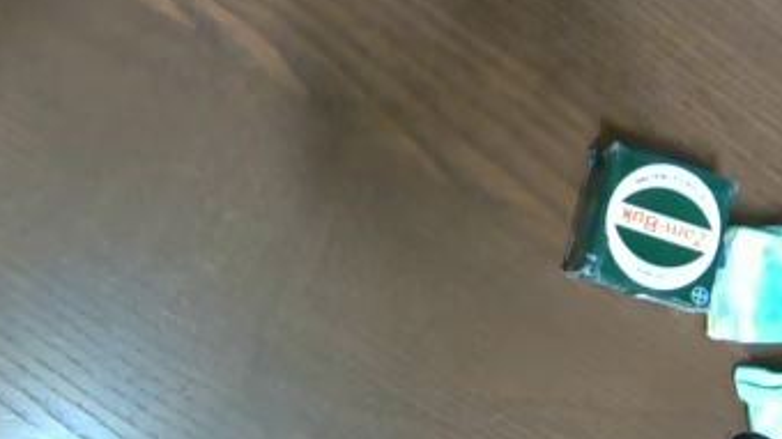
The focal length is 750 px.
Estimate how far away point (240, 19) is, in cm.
33.6
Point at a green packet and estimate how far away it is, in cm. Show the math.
Location: (652, 214)
Edges: (578, 208), (721, 244)
Size in pixels = √((721 - 578)² + (244 - 208)²) = 147 px
Real size ≈ 6.5 cm
Distance from the camera = focal length · real size / size in pixels = 750 · 6.5 / 147 = 33.2 cm
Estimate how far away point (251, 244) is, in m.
0.329
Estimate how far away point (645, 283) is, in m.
0.329
